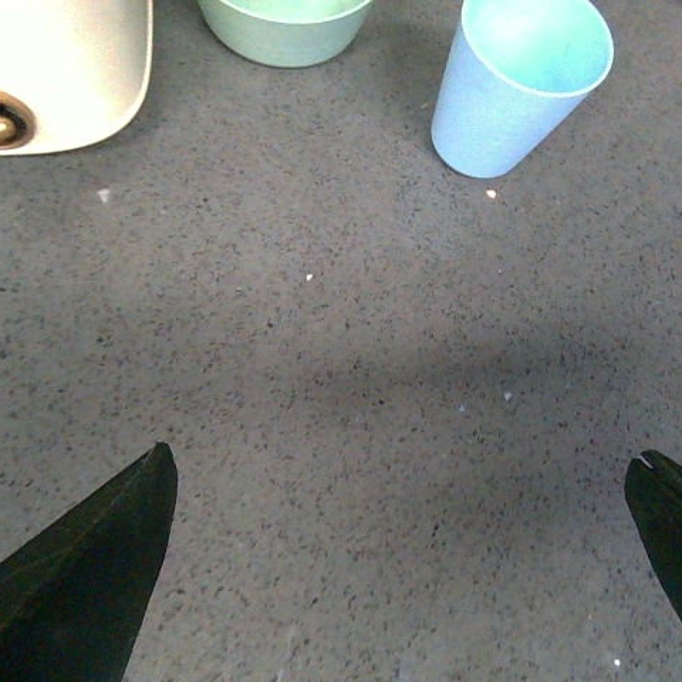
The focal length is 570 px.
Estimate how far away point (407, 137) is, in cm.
33.9
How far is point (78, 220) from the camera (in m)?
0.286
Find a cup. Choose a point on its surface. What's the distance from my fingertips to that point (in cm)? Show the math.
Where the fingertips would meet: at (395, 468), depth ~ 10.2 cm
Cup: at (527, 57), depth ~ 30.8 cm
Ahead = object depth - fingertip depth = 30.8 - 10.2 = 20.6 cm
Right of the fingertips ~ 9.0 cm
Down from the fingertips ~ -18.1 cm
Straight-line distance = sqrt(ahead**2 + right**2 + down**2) = sqrt(20.6**2 + 9.0**2 + (-18.1)**2) = 28.9 cm
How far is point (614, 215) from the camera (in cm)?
34.7
